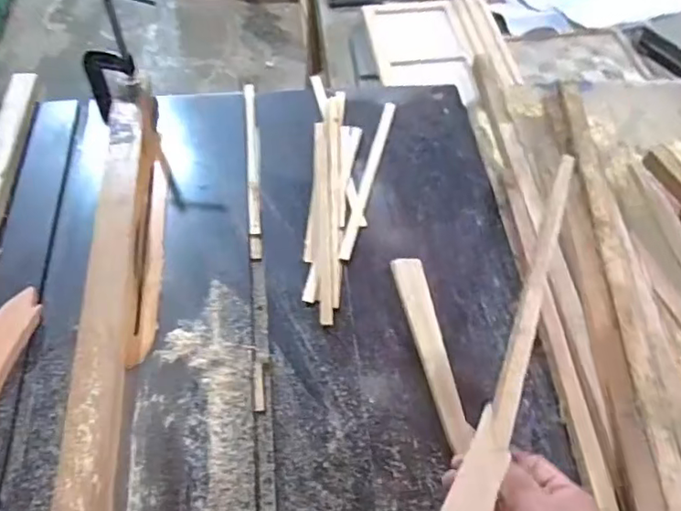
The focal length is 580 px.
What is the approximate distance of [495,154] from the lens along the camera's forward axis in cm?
88.6

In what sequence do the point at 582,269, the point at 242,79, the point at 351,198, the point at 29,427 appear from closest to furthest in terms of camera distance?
the point at 29,427
the point at 582,269
the point at 351,198
the point at 242,79

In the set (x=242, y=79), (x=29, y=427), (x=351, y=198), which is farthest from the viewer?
(x=242, y=79)

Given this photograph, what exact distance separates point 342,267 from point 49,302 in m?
0.37

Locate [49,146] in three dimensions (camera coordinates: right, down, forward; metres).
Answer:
(-0.429, -0.160, 0.822)

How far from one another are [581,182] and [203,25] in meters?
2.06

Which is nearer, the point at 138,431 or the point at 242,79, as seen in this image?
the point at 138,431

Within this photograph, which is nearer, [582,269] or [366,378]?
[366,378]

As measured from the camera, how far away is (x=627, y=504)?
1.894 feet

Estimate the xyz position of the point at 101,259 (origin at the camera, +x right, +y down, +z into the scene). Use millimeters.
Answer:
(-287, 4, 669)

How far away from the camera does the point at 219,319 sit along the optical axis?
26.91 inches

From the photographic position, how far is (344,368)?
661 mm

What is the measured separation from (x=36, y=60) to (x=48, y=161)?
1794 millimetres

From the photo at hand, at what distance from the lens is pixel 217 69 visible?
7.599 ft

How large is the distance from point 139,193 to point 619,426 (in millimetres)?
638

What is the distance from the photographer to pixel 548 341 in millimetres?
682

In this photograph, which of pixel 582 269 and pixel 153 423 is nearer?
pixel 153 423

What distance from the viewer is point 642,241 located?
81.7 cm

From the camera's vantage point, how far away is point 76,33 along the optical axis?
2.42 m

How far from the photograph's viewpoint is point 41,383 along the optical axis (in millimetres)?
619

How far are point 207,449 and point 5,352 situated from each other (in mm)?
263

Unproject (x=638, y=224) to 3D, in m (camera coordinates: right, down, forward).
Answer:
(0.395, -0.039, 0.835)

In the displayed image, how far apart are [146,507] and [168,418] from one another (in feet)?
0.31
